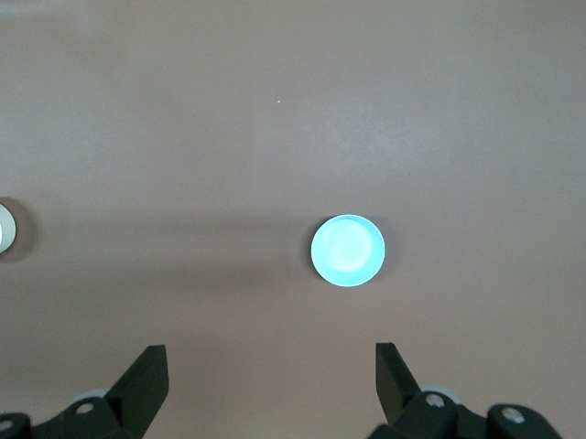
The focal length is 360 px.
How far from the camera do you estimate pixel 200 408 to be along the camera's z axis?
674mm

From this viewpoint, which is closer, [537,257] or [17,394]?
[537,257]

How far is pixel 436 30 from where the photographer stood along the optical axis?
57.5 cm

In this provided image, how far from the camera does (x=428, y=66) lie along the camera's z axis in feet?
1.91

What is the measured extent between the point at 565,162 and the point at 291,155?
1.522 ft

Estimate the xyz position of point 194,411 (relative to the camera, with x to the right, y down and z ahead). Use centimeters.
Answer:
(-19.3, 36.6, 67.5)

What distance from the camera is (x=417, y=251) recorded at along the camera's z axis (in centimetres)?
62.3

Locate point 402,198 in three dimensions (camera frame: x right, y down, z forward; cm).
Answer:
(18.5, -3.8, 61.2)

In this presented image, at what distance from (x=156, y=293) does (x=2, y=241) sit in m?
0.27

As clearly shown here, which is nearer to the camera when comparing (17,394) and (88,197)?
(88,197)

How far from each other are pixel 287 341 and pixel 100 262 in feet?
1.23

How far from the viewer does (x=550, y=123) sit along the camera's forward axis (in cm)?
58.7

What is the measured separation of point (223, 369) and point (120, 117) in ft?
1.61

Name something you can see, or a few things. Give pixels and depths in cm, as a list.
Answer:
- blue bowl (348, 251): 61.3 cm

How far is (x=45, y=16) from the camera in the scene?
59.6cm

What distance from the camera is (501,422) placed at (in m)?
0.09

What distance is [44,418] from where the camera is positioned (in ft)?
2.25
